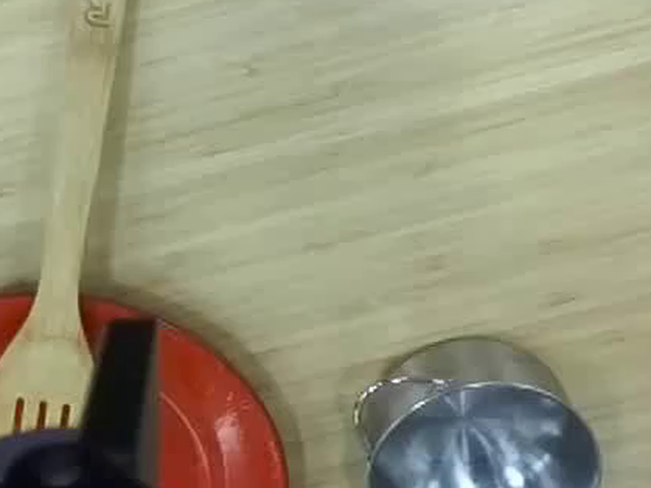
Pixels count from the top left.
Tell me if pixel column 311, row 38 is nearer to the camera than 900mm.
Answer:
Yep.
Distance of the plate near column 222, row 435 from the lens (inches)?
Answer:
Close to 24.7in.
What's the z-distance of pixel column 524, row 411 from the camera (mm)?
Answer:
Roughly 599mm.
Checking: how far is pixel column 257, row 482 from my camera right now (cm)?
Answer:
Pixel column 257, row 482 sits about 63.6cm away.
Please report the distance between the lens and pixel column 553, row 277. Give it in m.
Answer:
Roughly 0.607m from the viewpoint.
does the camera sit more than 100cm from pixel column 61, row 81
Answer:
Nope.
